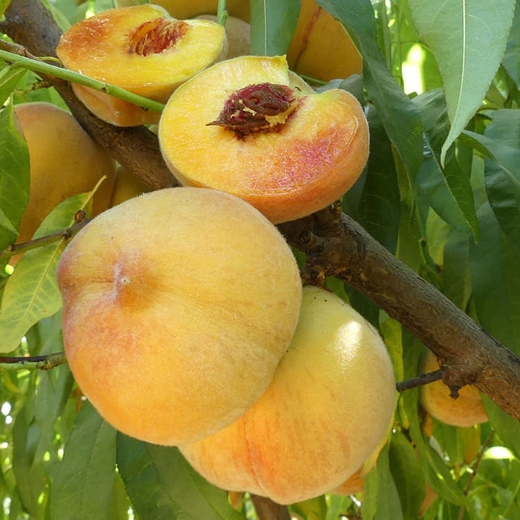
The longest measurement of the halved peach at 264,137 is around 6.9 centimetres.
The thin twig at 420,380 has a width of 0.4 centimetres.
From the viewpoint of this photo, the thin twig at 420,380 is 44.9 centimetres away.
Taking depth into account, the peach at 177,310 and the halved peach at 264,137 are 8.0 centimetres apart.
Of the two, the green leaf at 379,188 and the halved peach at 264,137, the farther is the green leaf.
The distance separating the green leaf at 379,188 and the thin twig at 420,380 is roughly 7.8 centimetres.
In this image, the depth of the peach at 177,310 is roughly 32.7 centimetres.
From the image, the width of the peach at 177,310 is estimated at 7.5 centimetres.
